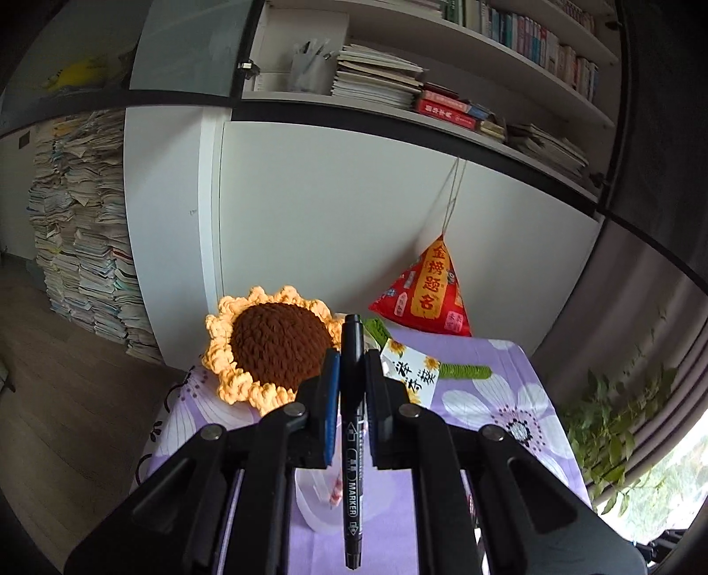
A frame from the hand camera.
Query: Say how far the spot at (419, 147) is from the spot at (254, 247).
A) 43.1 cm B) 9.3 cm C) 20.1 cm
Result: A) 43.1 cm
Query: Is the spot at (194, 165) out past 20 cm from the camera?
A) No B) Yes
Result: B) Yes
Query: Say how much deeper the spot at (254, 247) sits than the spot at (348, 132).
A) 6.8 cm B) 3.5 cm C) 24.9 cm D) 13.0 cm
Result: D) 13.0 cm
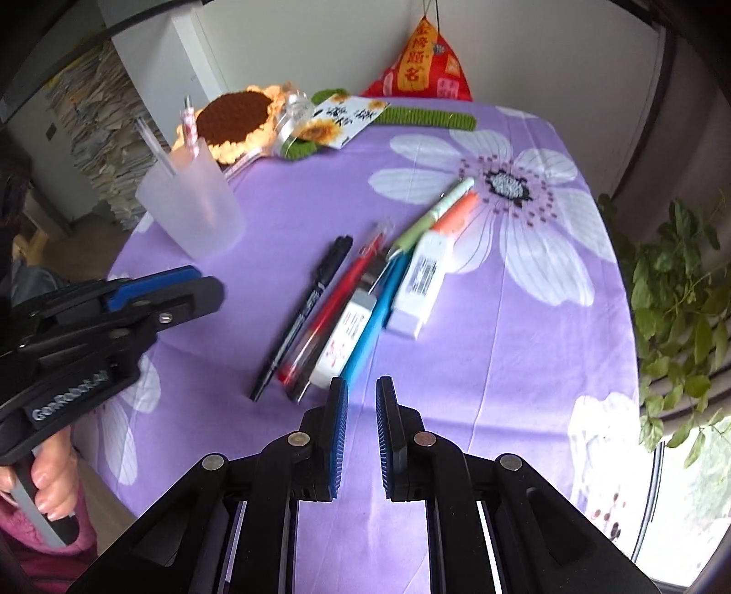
Query: Say how far the spot at (368, 214) is from the spot at (527, 103).
A) 108.0 cm B) 28.9 cm C) 55.9 cm D) 14.9 cm
Result: C) 55.9 cm
Query: Is the spot at (160, 487) out past 7 cm from the camera?
A) No B) Yes
Result: B) Yes
Query: Say how much deeper the spot at (527, 103) sits than the spot at (474, 138).
A) 30.4 cm B) 14.7 cm C) 62.9 cm D) 130.2 cm
Result: B) 14.7 cm
